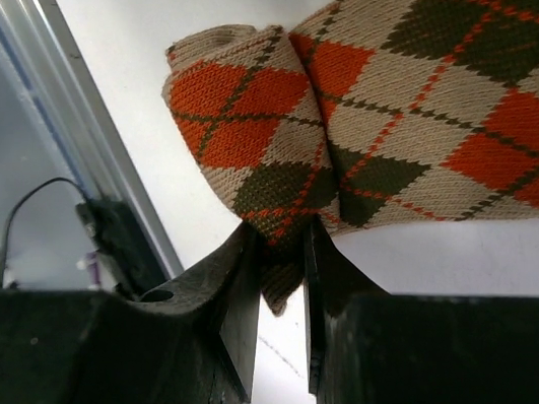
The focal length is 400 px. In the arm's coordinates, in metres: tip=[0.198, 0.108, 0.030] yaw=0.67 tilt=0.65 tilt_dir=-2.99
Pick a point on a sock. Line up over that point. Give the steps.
Sock: pixel (421, 114)
Spot straight below the gripper: (317, 191)
Offset right in the image ≈ 0.041 m
Offset up in the image ≈ 0.050 m
Image right, in the arm's axes = (cos(yaw), sin(yaw)) = (cos(0.67), sin(0.67)) = (0.784, 0.621)
Image up, in the arm's axes = (-sin(yaw), cos(yaw)) = (-0.621, 0.784)
Move = offset right * image right + offset up * image up = 0.041 * (0.784, 0.621) + 0.050 * (-0.621, 0.784) = (0.001, 0.065) m
Goal = tip + move = (0.198, 0.108) + (0.001, 0.065) = (0.199, 0.173) m
Length of the move = sqrt(0.001^2 + 0.065^2) = 0.065 m
Lined up before moving (within 0.02 m)? 0.065 >= 0.02, so no
